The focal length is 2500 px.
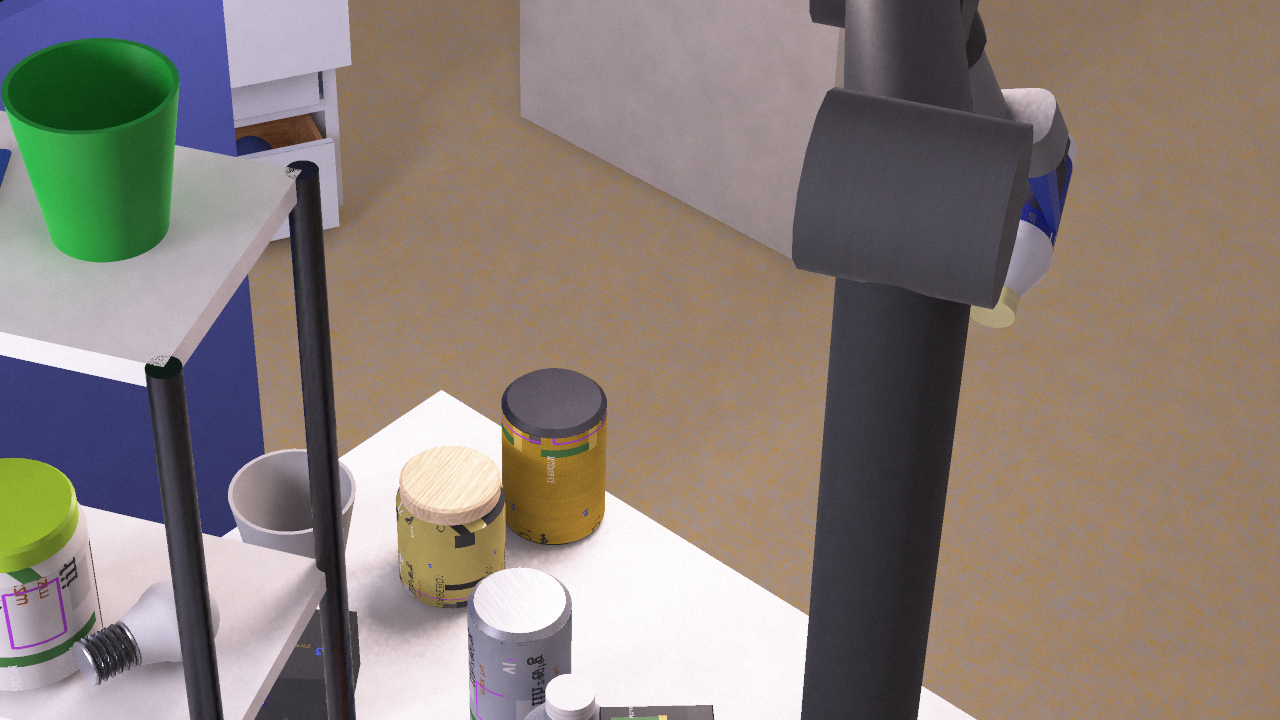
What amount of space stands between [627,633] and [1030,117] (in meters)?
0.467

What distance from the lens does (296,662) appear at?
162.1 cm

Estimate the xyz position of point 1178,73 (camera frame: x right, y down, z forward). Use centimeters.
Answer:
(78.2, -41.6, 362.7)

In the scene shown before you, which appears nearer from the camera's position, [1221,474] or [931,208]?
[931,208]

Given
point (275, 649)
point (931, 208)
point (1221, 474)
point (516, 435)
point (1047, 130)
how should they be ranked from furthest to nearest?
point (1221, 474) > point (516, 435) > point (1047, 130) > point (275, 649) > point (931, 208)

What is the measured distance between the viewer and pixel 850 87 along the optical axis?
46.39 inches

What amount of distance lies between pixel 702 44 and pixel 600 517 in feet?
4.831

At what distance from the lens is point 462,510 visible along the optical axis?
5.500ft

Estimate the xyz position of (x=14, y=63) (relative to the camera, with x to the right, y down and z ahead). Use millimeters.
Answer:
(-439, -208, 1754)

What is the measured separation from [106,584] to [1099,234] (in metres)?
2.177

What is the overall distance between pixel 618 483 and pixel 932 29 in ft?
5.699

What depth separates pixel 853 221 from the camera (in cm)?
104.7

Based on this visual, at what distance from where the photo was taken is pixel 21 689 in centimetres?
128.5

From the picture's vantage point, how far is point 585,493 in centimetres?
176.1

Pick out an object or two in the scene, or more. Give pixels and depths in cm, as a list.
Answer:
- bulb [137, 636]: 128.1 cm
- cup [100, 169]: 110.3 cm

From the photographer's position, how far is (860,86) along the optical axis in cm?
115.9

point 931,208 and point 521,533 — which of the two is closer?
point 931,208

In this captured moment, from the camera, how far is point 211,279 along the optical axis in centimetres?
113.7
